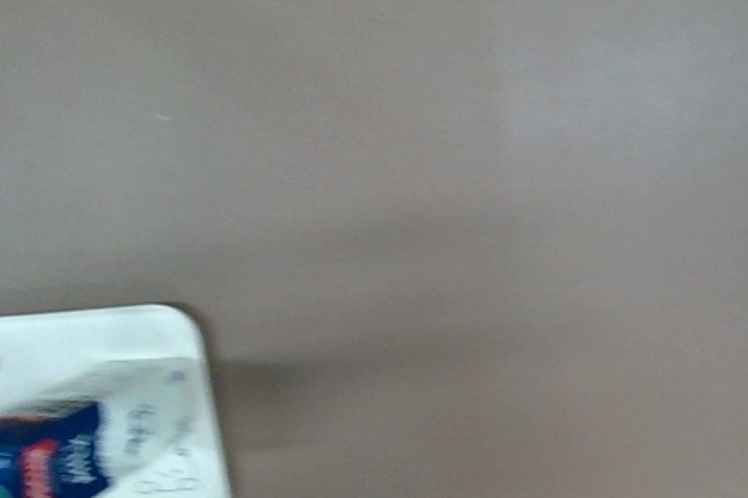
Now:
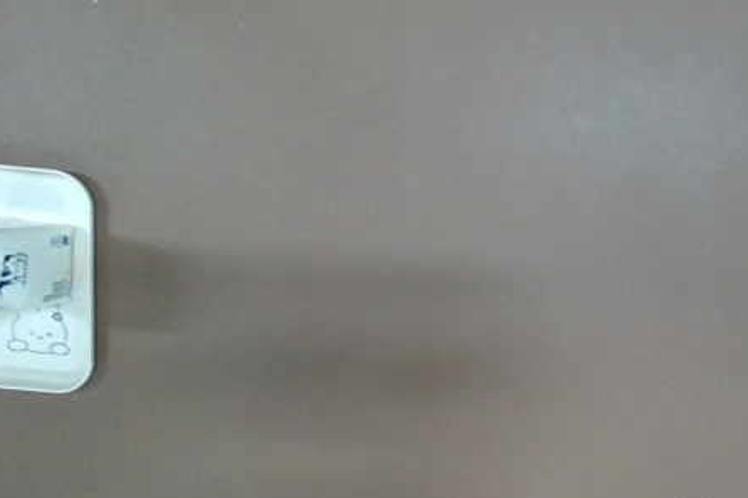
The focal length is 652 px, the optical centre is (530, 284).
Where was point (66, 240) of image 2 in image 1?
[179, 375]
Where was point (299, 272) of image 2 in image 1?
[424, 363]
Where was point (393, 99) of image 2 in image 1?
[495, 165]
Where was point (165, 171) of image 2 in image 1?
[266, 284]
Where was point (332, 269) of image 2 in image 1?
[459, 353]
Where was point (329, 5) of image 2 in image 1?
[410, 77]
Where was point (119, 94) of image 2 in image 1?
[204, 212]
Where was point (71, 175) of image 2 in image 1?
[170, 306]
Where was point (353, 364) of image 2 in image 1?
[495, 446]
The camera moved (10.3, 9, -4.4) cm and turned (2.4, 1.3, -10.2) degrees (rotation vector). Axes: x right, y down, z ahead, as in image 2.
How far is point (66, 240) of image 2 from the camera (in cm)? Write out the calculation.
In image 1: (179, 375)
Lens distortion: small
Corrected for the turn = (179, 375) rotated by (-2.4, -1.3, 10.2) degrees = (145, 338)
Disparity in y = 338 - 240 = 98 px
Pixels from centre = 338 - 284 = 54 px
Depth = (focal length * move down - pixels from centre * move ahead) / disparity = (652 * 9 - 54 * (-4.4)) / 98 = (5868 - (-237.6)) / 98 = 6105.6 / 98 = 62.3 cm
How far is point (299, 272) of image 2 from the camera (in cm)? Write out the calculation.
In image 1: (424, 363)
Lens distortion: small
Corrected for the turn = (424, 363) rotated by (-2.4, -1.3, 10.2) degrees = (393, 370)
Disparity in y = 370 - 272 = 98 px
Pixels from centre = 370 - 284 = 86 px
Depth = (focal length * move down - pixels from centre * move ahead) / disparity = (652 * 9 - 86 * (-4.4)) / 98 = (5868 - (-378.4)) / 98 = 6246.4 / 98 = 63.7 cm
